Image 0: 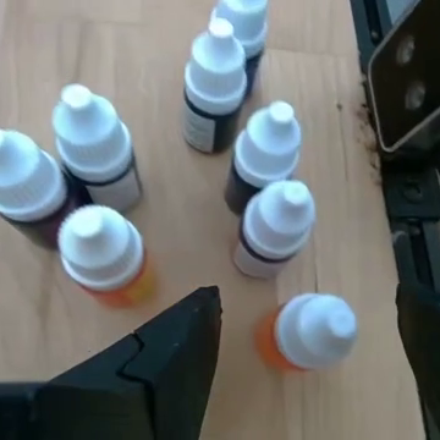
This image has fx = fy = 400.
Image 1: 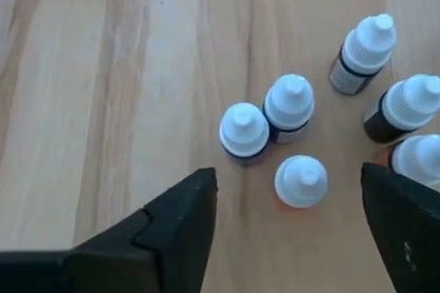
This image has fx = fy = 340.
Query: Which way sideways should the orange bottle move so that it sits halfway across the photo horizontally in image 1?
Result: Left.
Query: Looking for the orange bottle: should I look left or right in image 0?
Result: Right.
